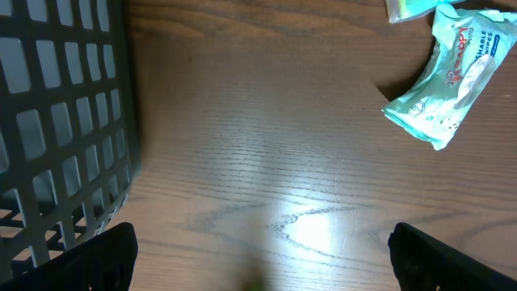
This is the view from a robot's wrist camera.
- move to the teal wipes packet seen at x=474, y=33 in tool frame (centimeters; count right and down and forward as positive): +16.3, -6.2, +14.4
